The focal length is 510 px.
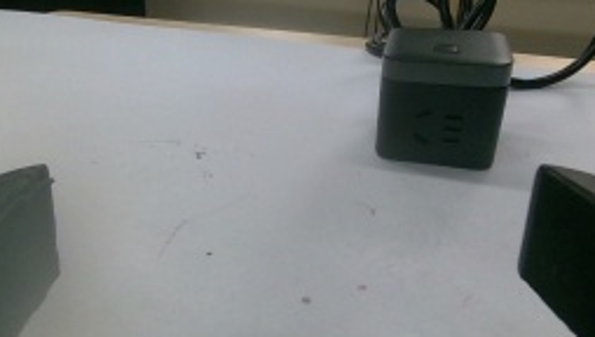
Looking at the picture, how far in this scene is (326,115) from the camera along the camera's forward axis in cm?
32.7

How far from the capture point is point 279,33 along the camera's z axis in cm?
57.1

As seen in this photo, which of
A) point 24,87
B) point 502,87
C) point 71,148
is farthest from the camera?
point 24,87

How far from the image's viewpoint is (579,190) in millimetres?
85

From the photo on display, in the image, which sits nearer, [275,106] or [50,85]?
[275,106]

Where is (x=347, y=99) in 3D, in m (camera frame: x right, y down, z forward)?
(0.033, -0.047, 0.353)

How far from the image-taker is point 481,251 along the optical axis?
0.21 meters

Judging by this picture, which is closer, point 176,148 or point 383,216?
point 383,216

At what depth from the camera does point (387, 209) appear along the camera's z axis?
23.7 cm

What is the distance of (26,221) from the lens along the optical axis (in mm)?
78

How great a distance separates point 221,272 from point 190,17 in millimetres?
1663

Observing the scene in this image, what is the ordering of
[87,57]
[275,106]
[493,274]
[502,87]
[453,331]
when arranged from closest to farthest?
1. [453,331]
2. [493,274]
3. [502,87]
4. [275,106]
5. [87,57]

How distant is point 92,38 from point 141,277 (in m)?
0.38

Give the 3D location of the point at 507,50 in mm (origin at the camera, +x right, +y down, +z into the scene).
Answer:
(102, -58, 260)

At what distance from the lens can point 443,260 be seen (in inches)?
8.13

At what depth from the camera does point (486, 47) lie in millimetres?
263

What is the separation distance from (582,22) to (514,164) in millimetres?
1348

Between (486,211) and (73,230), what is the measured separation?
7.22 inches

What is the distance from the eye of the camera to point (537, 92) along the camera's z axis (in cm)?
36.6

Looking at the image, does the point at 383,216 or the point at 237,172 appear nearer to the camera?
the point at 383,216

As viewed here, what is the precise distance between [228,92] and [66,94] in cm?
12.2

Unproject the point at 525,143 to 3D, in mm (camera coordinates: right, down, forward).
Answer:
(125, -14, 297)

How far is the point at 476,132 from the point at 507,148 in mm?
42
